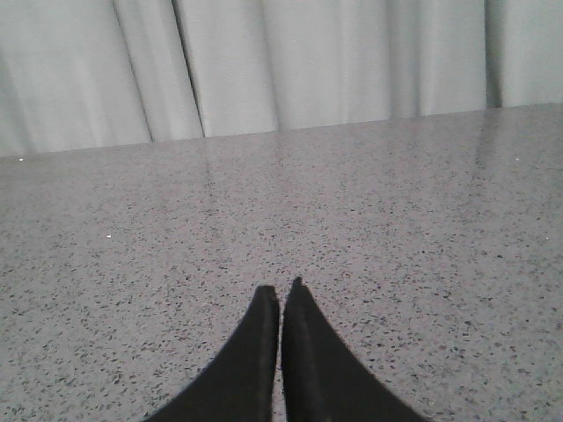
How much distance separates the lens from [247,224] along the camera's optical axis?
1.161 ft

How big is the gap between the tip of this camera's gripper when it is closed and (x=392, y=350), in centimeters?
12.3

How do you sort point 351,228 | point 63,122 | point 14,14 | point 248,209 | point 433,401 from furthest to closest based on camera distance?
point 63,122 → point 14,14 → point 248,209 → point 351,228 → point 433,401

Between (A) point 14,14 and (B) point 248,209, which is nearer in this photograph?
(B) point 248,209

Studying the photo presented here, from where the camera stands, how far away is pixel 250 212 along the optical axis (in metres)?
0.38

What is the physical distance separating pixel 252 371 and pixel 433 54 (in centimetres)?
57.2

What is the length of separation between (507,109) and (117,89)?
0.52 metres

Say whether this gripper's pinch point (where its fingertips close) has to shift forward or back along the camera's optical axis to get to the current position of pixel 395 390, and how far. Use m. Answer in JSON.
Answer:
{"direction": "forward", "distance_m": 0.079}

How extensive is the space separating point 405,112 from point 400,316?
434 mm

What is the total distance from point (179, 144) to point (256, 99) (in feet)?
0.39

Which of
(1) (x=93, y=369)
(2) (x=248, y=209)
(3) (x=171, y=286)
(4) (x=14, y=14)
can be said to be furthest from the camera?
(4) (x=14, y=14)

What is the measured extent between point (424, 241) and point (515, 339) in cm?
10.0

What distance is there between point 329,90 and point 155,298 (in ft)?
1.32

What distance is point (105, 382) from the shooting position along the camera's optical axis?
21.4cm

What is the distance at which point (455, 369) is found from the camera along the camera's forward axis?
0.666 feet

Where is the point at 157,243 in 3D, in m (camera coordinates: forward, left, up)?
(0.339, 0.097, -0.039)

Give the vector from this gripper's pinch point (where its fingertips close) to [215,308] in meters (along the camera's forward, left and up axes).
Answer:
(0.143, 0.039, -0.035)

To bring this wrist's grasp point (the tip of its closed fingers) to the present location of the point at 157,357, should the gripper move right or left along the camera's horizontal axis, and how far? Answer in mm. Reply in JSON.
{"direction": "left", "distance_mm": 64}

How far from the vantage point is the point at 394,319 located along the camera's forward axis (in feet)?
0.78

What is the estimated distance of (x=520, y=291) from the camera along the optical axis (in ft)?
0.82

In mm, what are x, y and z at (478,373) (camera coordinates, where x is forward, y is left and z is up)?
(200, -90, -82)

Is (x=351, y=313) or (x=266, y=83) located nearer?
(x=351, y=313)

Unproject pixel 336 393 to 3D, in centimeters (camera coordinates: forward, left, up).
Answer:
(6.8, -0.8, -3.1)

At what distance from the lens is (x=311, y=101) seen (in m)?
0.60

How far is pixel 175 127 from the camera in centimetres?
58.7

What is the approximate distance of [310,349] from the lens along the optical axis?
82 mm

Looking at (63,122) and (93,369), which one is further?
(63,122)
